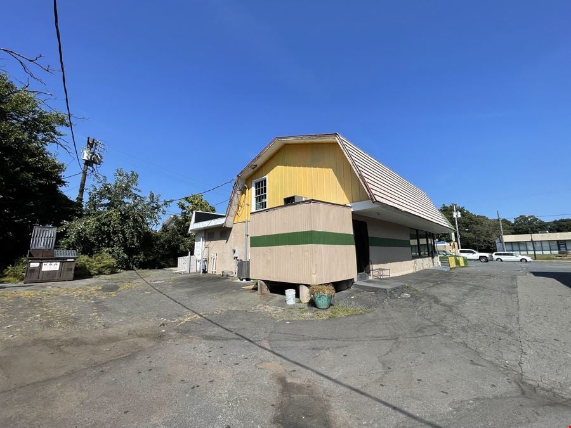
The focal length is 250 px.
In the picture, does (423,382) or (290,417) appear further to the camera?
(423,382)

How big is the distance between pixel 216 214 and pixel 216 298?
10738mm

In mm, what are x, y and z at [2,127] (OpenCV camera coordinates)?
(-17366, -5340, 15414)

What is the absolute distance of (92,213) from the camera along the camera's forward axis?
1934 centimetres

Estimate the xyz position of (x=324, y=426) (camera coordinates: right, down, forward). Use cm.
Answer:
(42, 230, 272)

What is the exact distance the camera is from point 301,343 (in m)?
5.25

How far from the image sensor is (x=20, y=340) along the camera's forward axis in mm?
5375

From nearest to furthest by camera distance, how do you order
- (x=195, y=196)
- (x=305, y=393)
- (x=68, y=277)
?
(x=305, y=393), (x=68, y=277), (x=195, y=196)

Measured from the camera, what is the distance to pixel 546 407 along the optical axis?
120 inches

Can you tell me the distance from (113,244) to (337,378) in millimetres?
21134

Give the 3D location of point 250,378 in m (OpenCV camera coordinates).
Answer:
(-0.53, 2.48, 3.79)

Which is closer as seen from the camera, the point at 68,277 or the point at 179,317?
the point at 179,317

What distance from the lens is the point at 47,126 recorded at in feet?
62.8

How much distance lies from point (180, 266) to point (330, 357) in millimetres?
16998

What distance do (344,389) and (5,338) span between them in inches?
282

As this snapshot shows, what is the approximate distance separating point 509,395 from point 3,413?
20.7 ft

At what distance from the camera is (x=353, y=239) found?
1027cm

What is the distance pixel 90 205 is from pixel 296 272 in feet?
63.6

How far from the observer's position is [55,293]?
10.5 meters

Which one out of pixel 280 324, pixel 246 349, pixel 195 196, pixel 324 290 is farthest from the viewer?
pixel 195 196

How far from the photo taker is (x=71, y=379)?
378cm

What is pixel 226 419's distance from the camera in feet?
9.25

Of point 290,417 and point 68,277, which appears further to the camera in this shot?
point 68,277
